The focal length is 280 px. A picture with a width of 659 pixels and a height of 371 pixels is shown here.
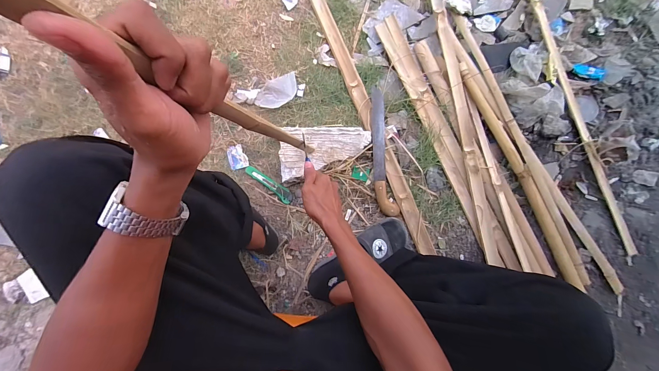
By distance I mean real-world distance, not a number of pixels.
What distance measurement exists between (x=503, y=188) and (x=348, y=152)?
1.285 ft

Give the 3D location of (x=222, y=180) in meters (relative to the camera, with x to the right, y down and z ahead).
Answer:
(-0.192, -0.009, 0.497)

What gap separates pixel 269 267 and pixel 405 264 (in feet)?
1.148

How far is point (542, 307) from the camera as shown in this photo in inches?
12.57

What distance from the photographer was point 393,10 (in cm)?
76.6

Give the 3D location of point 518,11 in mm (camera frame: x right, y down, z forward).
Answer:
(537, -495, 790)

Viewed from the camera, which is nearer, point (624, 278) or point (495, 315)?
point (495, 315)

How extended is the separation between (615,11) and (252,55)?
1.018m

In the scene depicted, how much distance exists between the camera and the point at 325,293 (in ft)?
1.897

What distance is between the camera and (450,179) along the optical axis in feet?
2.330

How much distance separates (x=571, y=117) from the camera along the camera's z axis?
0.733 m

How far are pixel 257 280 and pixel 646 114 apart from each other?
3.717ft

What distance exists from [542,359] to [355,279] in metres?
0.220

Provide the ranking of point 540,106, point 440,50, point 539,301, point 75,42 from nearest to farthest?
point 75,42
point 539,301
point 540,106
point 440,50

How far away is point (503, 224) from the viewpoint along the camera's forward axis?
0.679m

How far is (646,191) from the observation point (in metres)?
0.724

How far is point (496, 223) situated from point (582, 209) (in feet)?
0.801

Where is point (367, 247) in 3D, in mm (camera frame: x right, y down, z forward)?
(85, 139, 628)

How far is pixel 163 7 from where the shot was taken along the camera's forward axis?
0.759 m

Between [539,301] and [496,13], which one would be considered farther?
[496,13]

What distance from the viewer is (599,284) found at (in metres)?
0.669

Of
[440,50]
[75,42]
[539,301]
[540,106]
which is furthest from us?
[440,50]

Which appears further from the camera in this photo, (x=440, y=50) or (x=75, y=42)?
(x=440, y=50)
